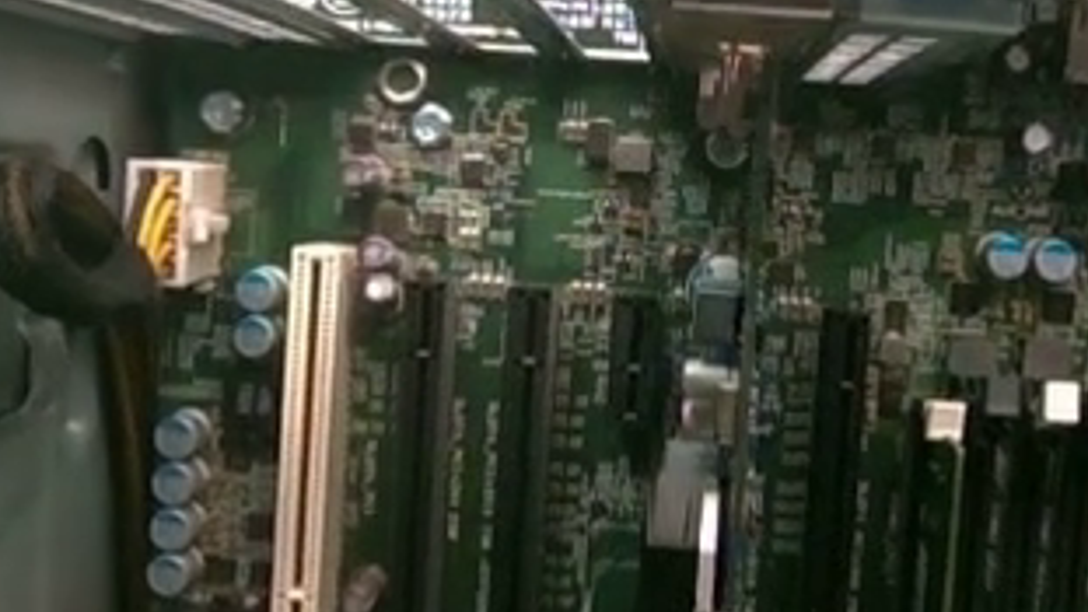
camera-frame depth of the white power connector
25.1 cm.
